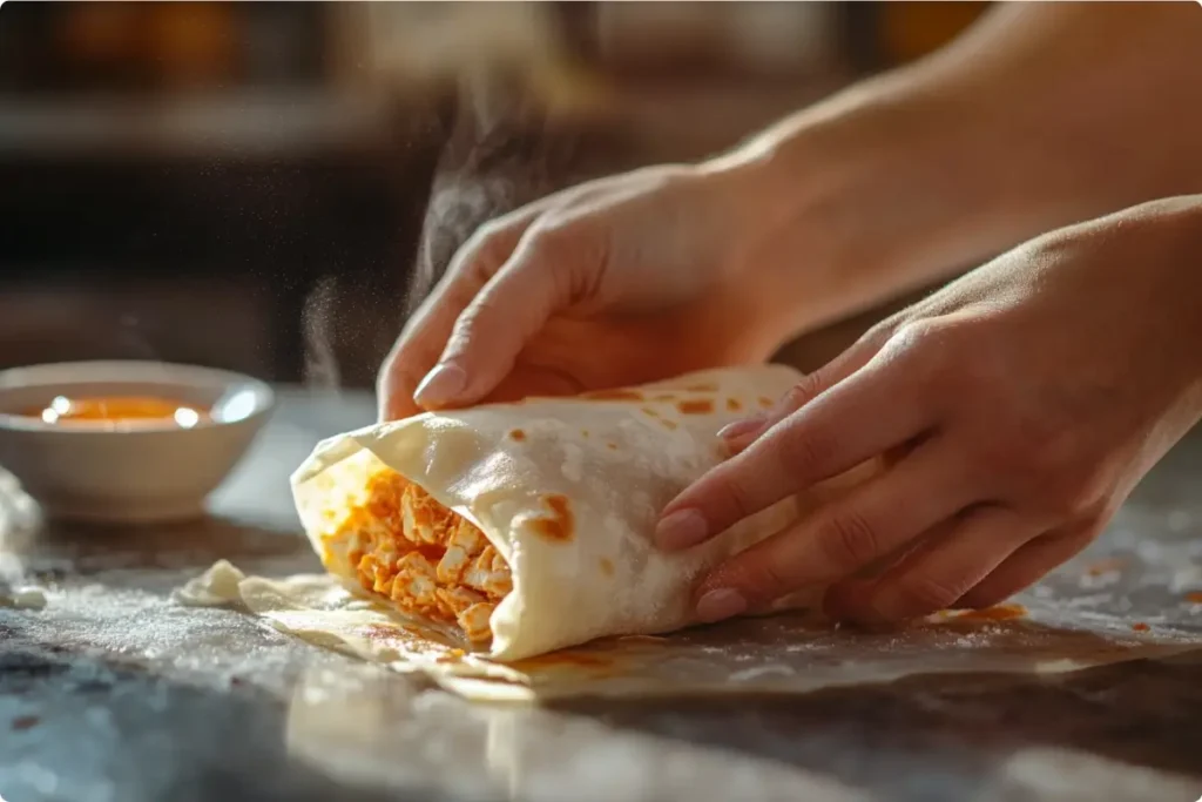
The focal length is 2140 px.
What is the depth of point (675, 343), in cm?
69.4
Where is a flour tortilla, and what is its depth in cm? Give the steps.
Location: (576, 471)
Opposite edges: (297, 505), (845, 482)
Size in pixels = sqrt((845 - 297)**2 + (505 - 482)**2) = 548 px
True size ~ 14.5 cm
Distance = focal length * true size / size in pixels = 2140 * 14.5 / 548 = 56.6 cm
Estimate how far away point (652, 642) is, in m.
0.558
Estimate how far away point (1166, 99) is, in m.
0.677
